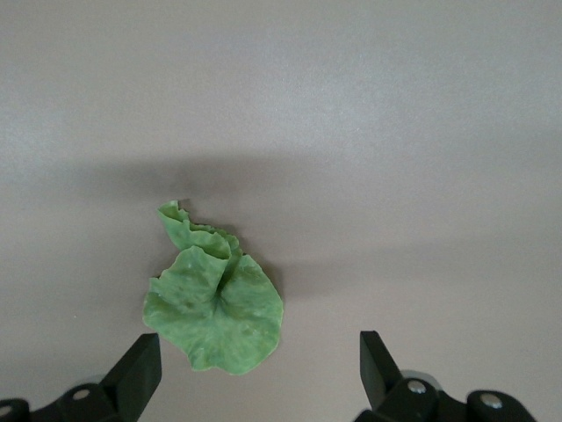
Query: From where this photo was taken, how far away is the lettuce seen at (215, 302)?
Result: Relative to the camera, the lettuce seen at (215, 302) sits at a depth of 0.254 m.
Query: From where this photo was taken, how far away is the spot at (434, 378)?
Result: From the viewpoint of this photo, the spot at (434, 378) is 0.297 m away.
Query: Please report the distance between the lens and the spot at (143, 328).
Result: In this image, the depth of the spot at (143, 328) is roughly 0.277 m.
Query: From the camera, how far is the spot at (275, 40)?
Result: Looking through the camera, the spot at (275, 40) is about 0.234 m away.
